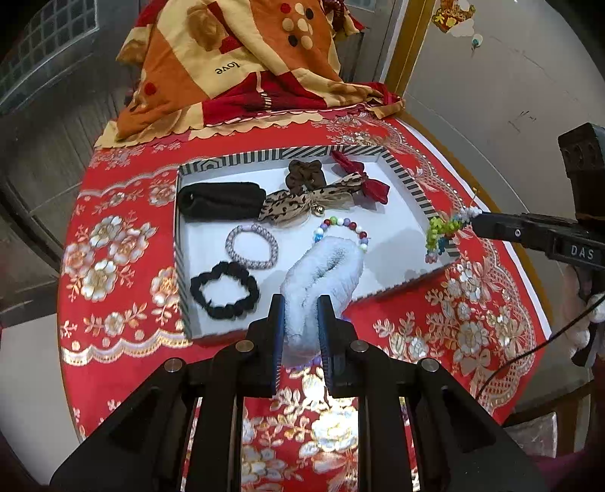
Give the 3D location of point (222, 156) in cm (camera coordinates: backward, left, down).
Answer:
(-29.0, 10.5, -12.5)

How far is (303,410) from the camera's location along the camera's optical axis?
182mm

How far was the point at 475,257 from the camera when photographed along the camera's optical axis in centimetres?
30.7

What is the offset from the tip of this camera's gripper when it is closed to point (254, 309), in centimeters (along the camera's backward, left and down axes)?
(-9.7, 4.5, 2.8)

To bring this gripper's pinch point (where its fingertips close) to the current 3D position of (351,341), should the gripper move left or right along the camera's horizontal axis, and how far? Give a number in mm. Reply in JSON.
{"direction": "right", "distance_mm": 21}

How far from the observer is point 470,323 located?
0.809ft

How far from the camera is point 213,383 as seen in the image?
0.061 m

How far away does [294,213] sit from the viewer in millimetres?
284

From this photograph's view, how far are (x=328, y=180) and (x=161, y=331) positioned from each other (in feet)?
0.984

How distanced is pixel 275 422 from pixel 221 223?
0.231 metres

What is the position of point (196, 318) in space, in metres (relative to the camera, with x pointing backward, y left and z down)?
(-0.210, 0.103, 0.071)

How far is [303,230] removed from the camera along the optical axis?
0.286m

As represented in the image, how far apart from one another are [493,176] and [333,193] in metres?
0.643

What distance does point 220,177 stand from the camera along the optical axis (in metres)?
0.313

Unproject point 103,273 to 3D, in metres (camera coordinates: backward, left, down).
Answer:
(-0.218, 0.250, 0.033)

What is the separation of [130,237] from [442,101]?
972 millimetres

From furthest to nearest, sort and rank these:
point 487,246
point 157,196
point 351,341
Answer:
point 487,246 > point 157,196 > point 351,341

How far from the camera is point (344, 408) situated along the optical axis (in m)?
0.186

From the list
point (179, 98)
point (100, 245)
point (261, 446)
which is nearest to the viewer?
point (261, 446)

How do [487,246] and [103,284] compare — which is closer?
[103,284]

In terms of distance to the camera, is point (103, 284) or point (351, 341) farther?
point (103, 284)

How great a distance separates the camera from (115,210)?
0.878ft

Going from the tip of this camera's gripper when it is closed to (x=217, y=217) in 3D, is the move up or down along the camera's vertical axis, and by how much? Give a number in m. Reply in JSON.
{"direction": "up", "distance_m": 0.071}

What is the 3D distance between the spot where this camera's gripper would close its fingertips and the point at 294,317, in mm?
9

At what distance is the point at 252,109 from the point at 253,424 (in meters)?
0.521

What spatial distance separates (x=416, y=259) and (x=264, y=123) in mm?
365

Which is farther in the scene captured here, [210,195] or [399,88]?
[399,88]
